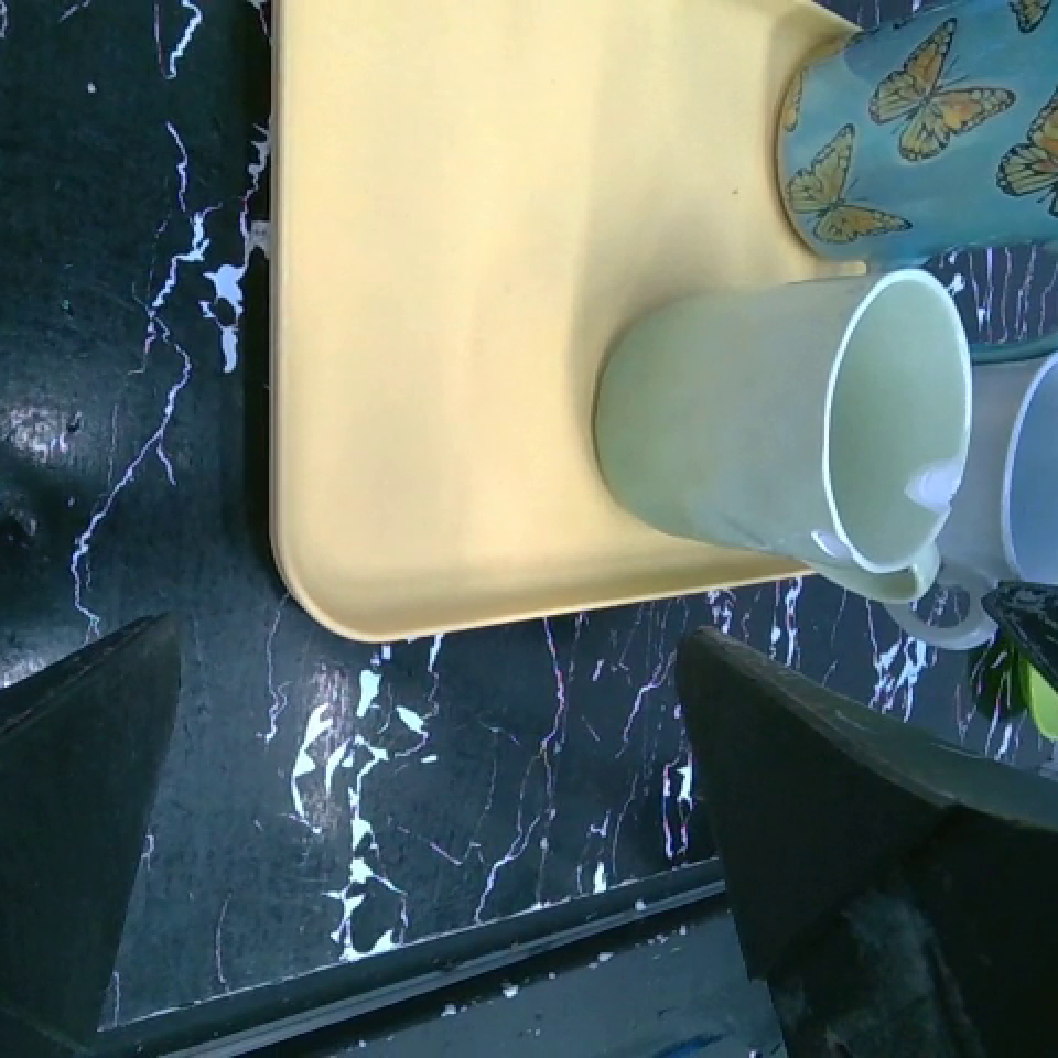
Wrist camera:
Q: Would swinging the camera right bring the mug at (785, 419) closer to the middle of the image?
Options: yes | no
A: yes
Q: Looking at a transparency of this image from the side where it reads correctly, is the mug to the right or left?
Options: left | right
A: right
